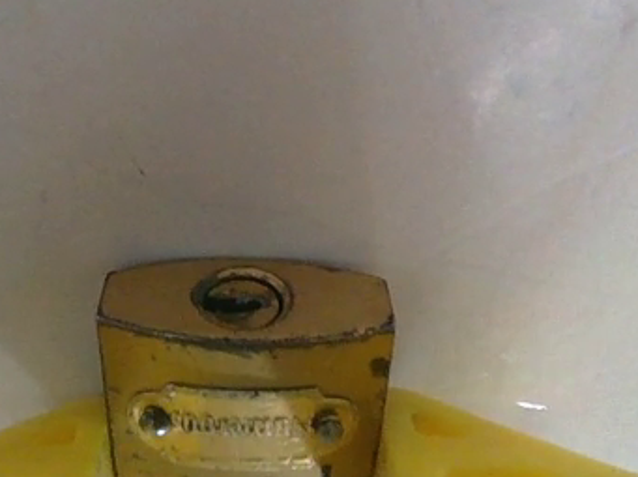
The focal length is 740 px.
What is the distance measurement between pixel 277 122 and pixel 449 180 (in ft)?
0.063

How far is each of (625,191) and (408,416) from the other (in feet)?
0.110

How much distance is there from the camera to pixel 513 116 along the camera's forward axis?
2.92 inches

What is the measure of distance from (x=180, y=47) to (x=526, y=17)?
3.2 cm

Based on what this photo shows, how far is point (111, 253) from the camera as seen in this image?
0.078 m

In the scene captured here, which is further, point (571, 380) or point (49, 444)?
point (571, 380)

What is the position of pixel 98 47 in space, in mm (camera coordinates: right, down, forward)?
(-20, -17, 64)

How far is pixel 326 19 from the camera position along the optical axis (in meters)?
0.066

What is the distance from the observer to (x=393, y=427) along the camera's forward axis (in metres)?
0.083

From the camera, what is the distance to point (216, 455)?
7.7 cm

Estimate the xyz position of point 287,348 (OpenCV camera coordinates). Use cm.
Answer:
(-0.3, 1.0, 7.2)

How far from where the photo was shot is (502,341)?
0.092 meters

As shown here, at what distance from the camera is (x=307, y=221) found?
7.8 centimetres

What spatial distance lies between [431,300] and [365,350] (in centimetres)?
1.5

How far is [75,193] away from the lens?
0.239ft

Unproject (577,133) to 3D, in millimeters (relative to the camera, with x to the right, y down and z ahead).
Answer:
(26, -11, 76)

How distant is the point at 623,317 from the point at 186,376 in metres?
0.052

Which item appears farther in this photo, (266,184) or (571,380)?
(571,380)

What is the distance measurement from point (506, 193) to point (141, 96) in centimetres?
3.9

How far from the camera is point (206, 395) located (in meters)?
0.074
